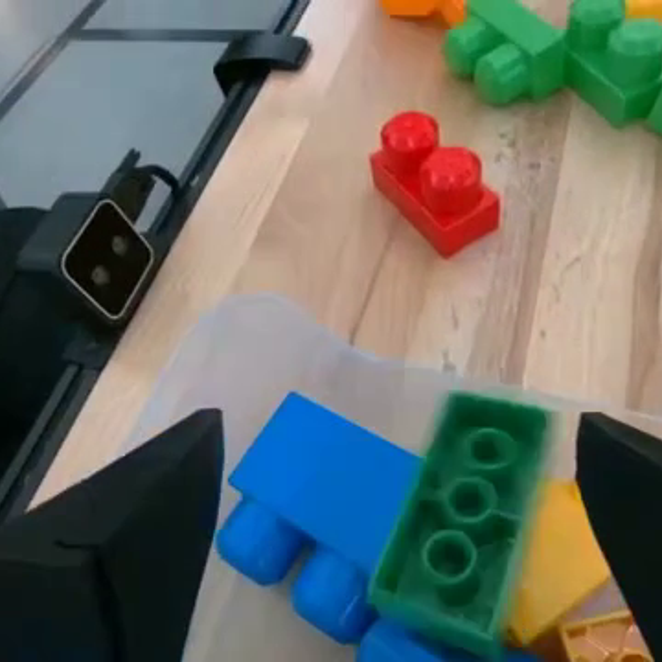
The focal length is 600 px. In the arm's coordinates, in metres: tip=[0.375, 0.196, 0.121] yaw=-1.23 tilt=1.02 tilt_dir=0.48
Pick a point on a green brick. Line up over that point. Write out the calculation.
Green brick: pixel (445, 576)
Spot straight below the gripper: (437, 529)
Error right in the picture ~ 0.001 m
Error up in the picture ~ -0.010 m
Picture right, in the arm's axes = (cos(yaw), sin(yaw)) = (cos(-1.23), sin(-1.23)) = (0.334, -0.942)
Picture up, in the arm's axes = (-sin(yaw), cos(yaw)) = (0.942, 0.334)
Move = error right * picture right + error up * picture up = 0.001 * (0.334, -0.942) + (-0.010) * (0.942, 0.334) = (-0.009, -0.004) m
New position = tip + move = (0.375, 0.196) + (-0.009, -0.004) = (0.366, 0.192) m
Length of the move = sqrt((-0.009)**2 + (-0.004)**2) = 0.010 m
Already lined up (within 0.02 m)? 0.010 < 0.02, so yes
